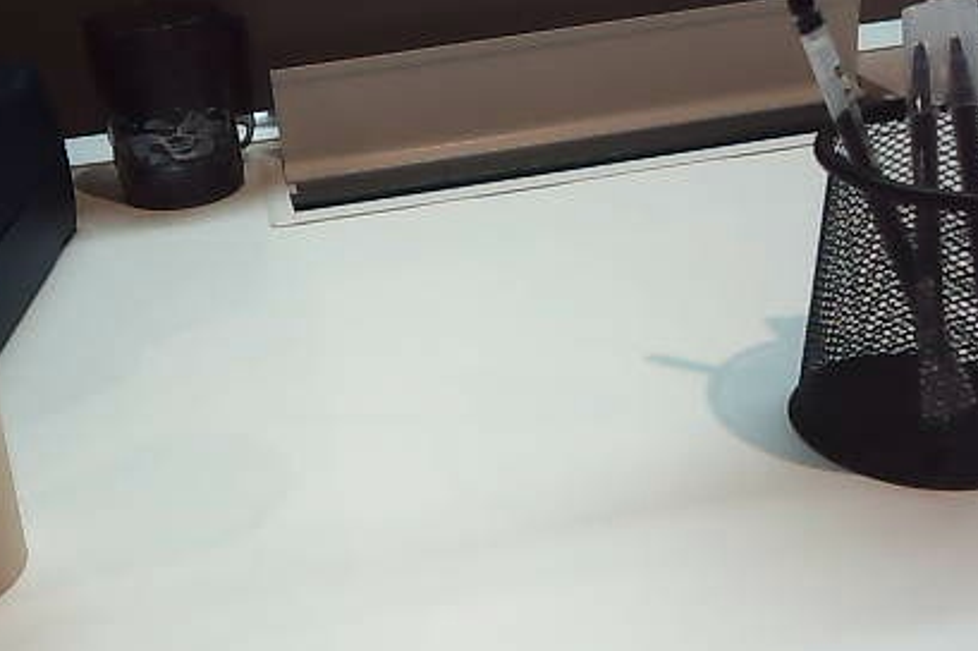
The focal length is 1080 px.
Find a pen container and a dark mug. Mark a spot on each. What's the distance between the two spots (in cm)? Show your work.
Pen container: pixel (952, 290), depth ≈ 31.2 cm
Dark mug: pixel (166, 58), depth ≈ 59.1 cm
Offset across the image ≈ 32.3 cm
Depth offset = 59.1 - 31.2 = 27.9 cm
Straight-line distance = √(offset across the image² + depth offset²) = √(32.3² + 27.9²) = 42.7 cm
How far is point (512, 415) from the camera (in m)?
0.406
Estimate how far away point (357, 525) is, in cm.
35.9
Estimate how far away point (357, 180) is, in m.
0.639
